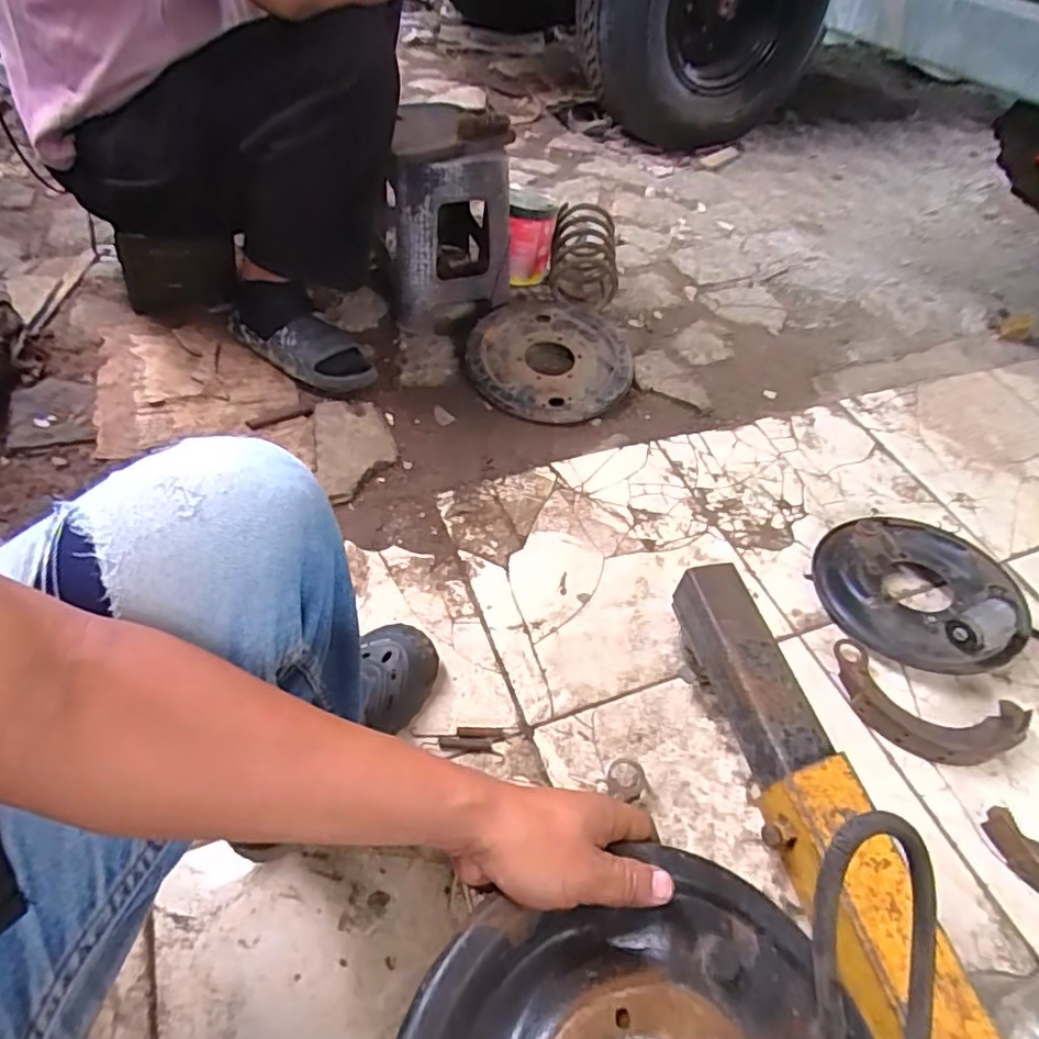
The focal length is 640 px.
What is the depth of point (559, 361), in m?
1.169
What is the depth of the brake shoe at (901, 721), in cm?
80.9
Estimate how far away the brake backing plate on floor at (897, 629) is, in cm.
91.1
